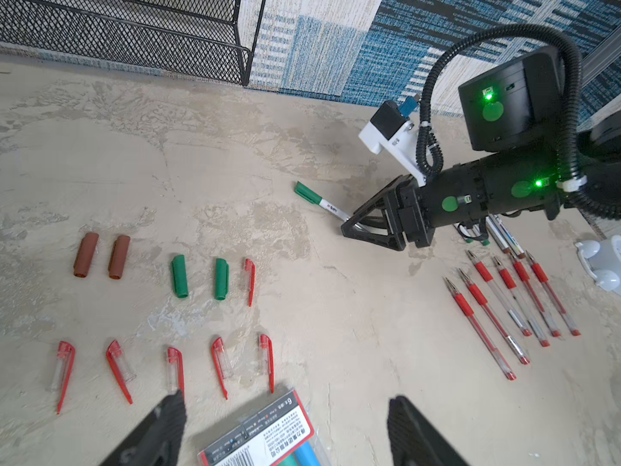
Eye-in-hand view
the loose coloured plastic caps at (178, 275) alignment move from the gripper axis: 4.2 inches left, 2.7 inches down
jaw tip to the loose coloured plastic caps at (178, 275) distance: 9.1 inches
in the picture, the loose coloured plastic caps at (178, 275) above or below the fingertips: above
